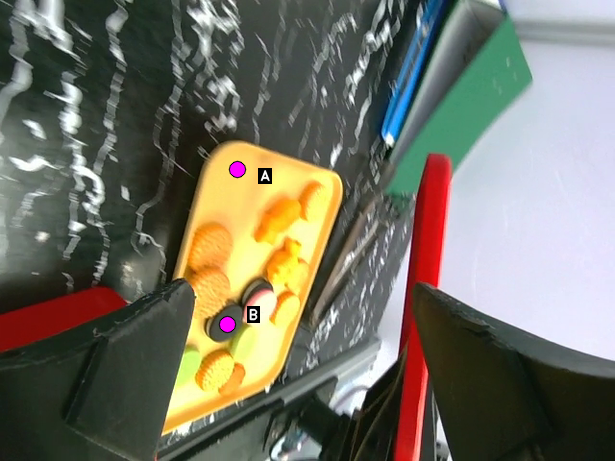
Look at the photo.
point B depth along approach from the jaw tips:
4 inches.
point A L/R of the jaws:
Left.
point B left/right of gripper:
Left.
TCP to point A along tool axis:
7 inches.
